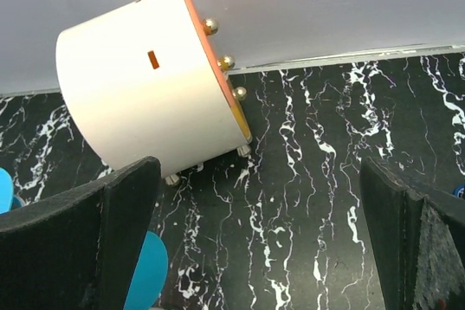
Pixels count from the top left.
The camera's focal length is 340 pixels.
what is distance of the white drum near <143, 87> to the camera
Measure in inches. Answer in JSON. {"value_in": 14.8}
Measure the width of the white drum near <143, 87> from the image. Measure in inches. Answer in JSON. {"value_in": 8.6}
